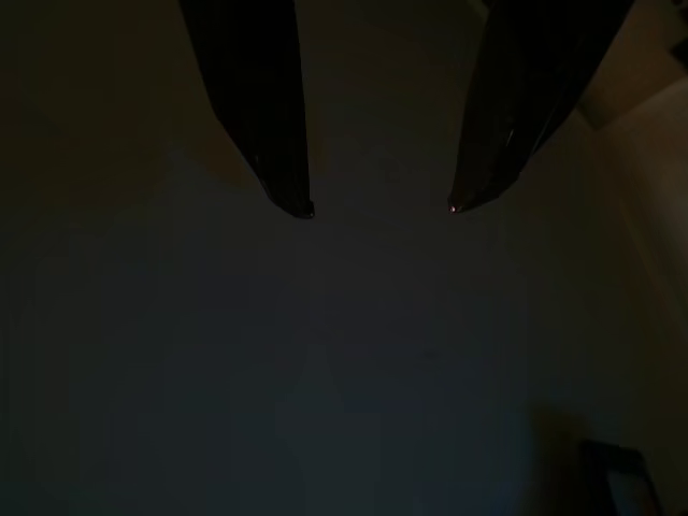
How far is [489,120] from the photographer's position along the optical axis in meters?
0.08

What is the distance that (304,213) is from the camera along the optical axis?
0.10 m

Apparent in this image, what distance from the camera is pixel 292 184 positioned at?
0.303 ft

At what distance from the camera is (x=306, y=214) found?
0.335 feet
